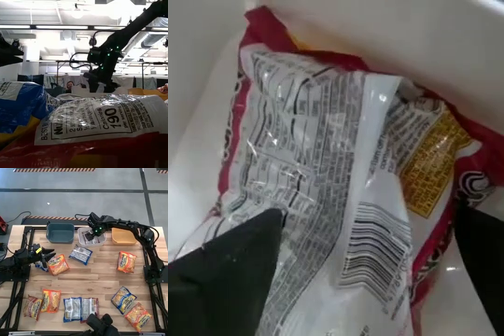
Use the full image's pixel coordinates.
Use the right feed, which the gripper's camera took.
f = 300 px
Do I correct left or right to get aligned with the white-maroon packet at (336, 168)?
left
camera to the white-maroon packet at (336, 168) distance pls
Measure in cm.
9
